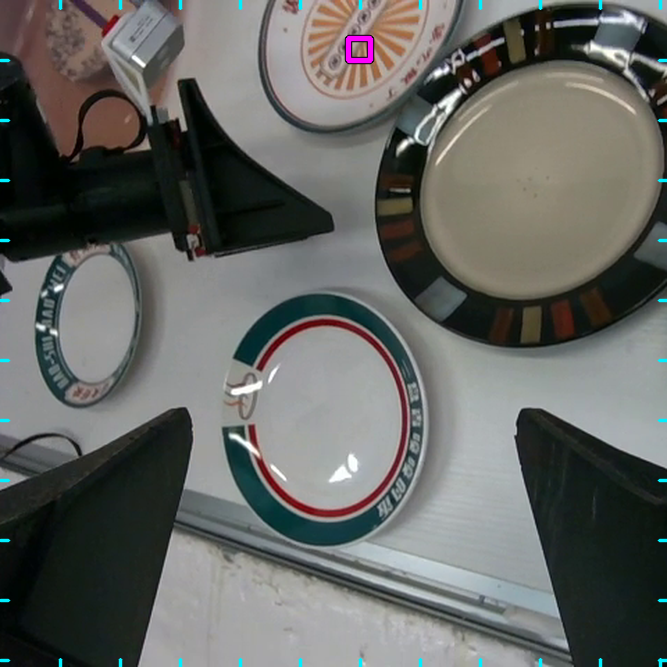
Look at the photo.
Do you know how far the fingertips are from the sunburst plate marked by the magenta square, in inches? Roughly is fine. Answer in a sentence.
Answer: The sunburst plate marked by the magenta square sits 16 in from the gripper's fingertips.
